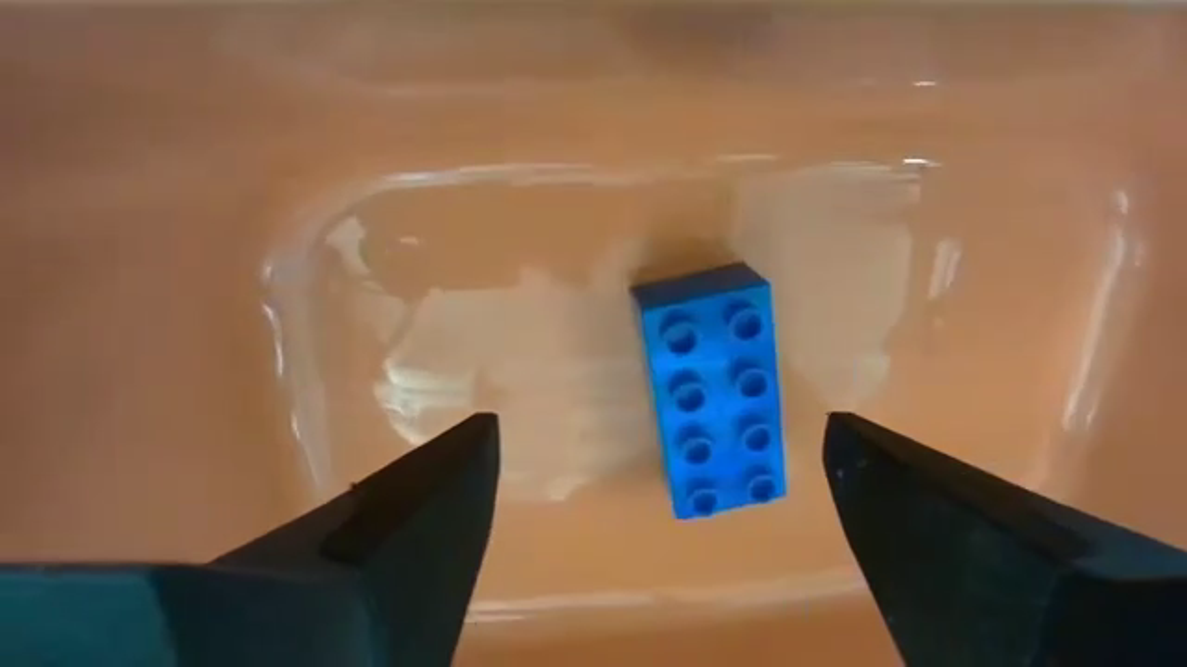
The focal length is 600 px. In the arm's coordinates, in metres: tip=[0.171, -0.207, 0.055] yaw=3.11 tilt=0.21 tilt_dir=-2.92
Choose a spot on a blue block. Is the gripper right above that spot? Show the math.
Blue block: pixel (707, 388)
Where the gripper would land: (588, 338)
Error right in the image ≈ 0.028 m
Error up in the image ≈ -0.009 m
Image right, in the arm's axes = (cos(yaw), sin(yaw)) = (cos(3.11), sin(3.11)) = (-1.000, 0.032)
Image up, in the arm's axes = (-sin(yaw), cos(yaw)) = (-0.032, -1.000)
Move = error right * image right + error up * image up = 0.028 * (-1.000, 0.032) + (-0.009) * (-0.032, -1.000) = (-0.028, 0.010) m
Target = tip + move = (0.171, -0.207) + (-0.028, 0.010) = (0.143, -0.197) m
Length of the move = sqrt((-0.028)^2 + 0.010^2) = 0.030 m
Lined up (within 0.02 m)? 0.030 >= 0.02, so no
